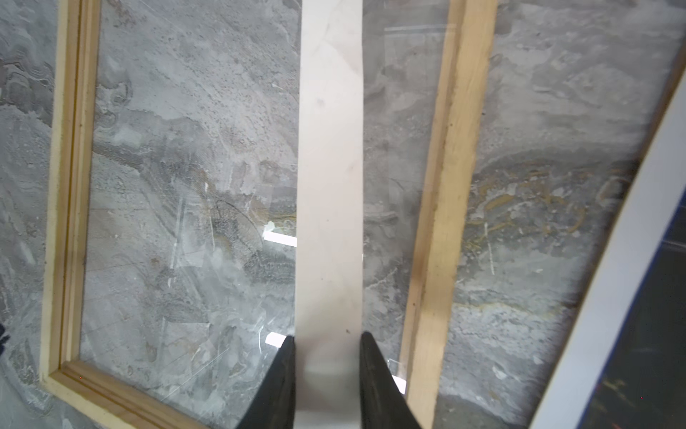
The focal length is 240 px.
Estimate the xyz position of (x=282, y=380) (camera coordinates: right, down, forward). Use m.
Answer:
(-0.013, 0.046, 0.069)

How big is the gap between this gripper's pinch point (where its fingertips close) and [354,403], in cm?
2.0

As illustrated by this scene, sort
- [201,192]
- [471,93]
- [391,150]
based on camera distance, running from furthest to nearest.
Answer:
[201,192] > [391,150] > [471,93]

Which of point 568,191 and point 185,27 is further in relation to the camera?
point 185,27

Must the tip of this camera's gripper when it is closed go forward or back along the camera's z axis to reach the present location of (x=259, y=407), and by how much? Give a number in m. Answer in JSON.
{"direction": "back", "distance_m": 0.033}

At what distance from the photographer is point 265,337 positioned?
173 millimetres

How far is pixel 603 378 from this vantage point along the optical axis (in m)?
0.112

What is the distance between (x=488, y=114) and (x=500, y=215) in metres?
0.051

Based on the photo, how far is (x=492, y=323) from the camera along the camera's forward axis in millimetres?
130

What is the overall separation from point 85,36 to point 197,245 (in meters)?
0.213

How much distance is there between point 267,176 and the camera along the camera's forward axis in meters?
0.170

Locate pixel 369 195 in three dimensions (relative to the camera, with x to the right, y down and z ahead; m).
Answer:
(0.027, -0.009, 0.148)

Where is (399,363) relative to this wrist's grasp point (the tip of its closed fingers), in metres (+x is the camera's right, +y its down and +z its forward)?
(0.046, 0.036, 0.051)

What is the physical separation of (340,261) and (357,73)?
0.213 feet

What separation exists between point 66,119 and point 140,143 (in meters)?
0.076

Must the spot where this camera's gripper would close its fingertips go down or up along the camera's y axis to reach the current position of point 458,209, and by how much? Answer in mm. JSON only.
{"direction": "up", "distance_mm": 51}

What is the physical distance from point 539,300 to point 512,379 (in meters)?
0.043

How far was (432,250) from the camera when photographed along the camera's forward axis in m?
0.120

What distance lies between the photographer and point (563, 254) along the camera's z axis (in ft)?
0.392

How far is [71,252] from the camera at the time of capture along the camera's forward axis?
0.749 feet

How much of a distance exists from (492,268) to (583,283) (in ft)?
0.126

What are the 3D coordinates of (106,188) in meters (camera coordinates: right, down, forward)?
(-0.205, -0.019, 0.223)

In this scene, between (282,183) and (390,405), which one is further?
(282,183)

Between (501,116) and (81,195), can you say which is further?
(81,195)

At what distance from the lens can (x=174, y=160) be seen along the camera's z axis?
19.6cm

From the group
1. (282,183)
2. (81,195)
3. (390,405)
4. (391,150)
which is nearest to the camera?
(390,405)

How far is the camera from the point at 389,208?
145 mm
